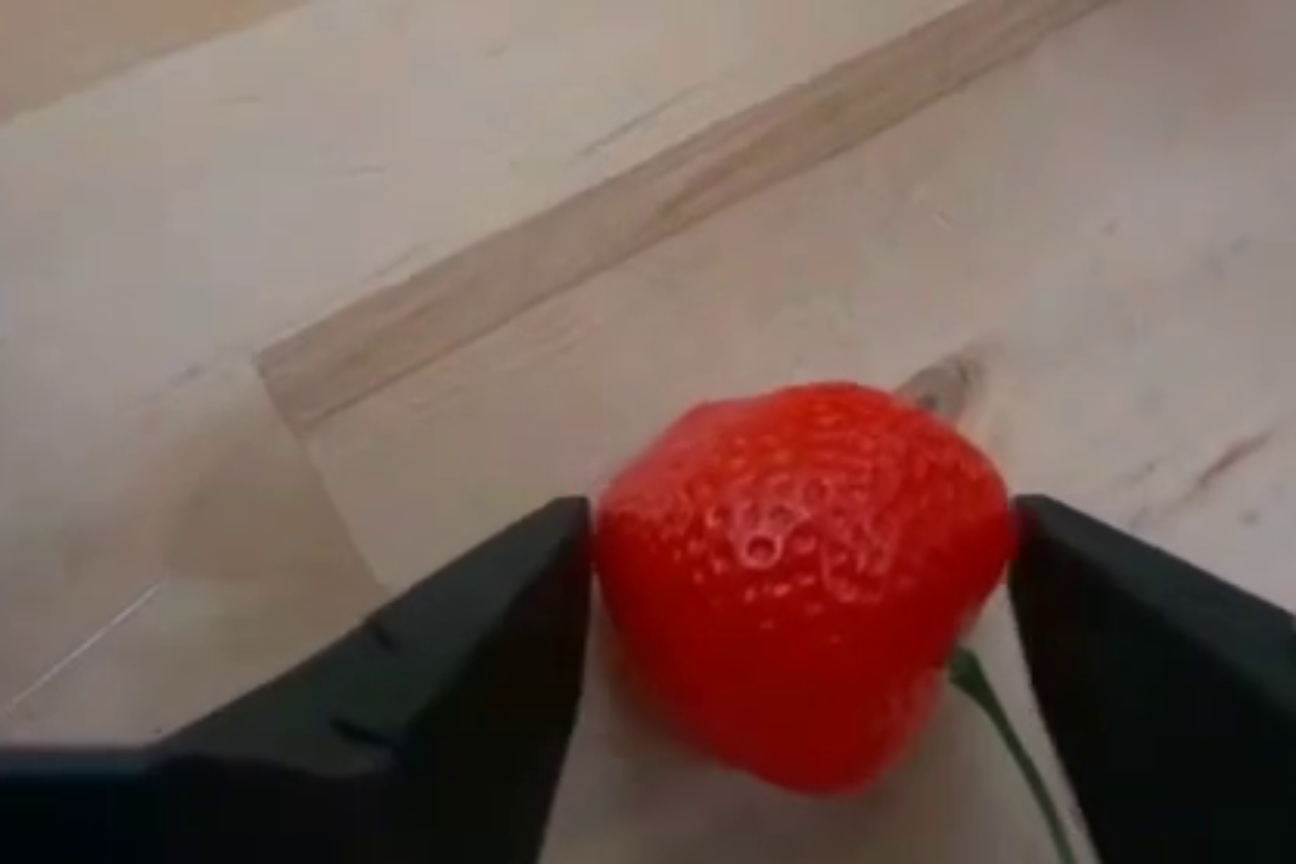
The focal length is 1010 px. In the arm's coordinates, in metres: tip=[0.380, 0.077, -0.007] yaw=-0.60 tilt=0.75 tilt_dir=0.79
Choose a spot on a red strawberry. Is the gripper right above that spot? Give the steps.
Red strawberry: pixel (803, 548)
Where the gripper would land: (810, 533)
Offset right in the picture ≈ -0.005 m
Offset up in the picture ≈ -0.005 m
Picture right, in the arm's axes = (cos(yaw), sin(yaw)) = (cos(-0.60), sin(-0.60)) = (0.825, -0.565)
Picture up, in the arm's axes = (-sin(yaw), cos(yaw)) = (0.565, 0.825)
Move = offset right * picture right + offset up * picture up = -0.005 * (0.825, -0.565) + (-0.005) * (0.565, 0.825) = (-0.007, -0.001) m
Goal = tip + move = (0.380, 0.077) + (-0.007, -0.001) = (0.373, 0.076) m
Length of the move = sqrt((-0.007)^2 + (-0.001)^2) = 0.007 m
Lined up (within 0.02 m)? 0.007 < 0.02, so yes
